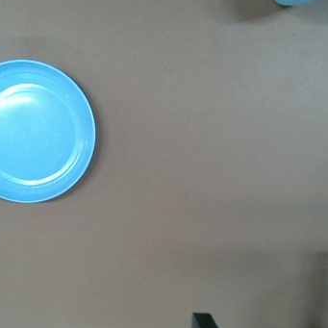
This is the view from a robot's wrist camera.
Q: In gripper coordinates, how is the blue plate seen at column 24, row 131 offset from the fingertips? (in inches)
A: 4.3 to the left, 3.7 up and 15.4 forward
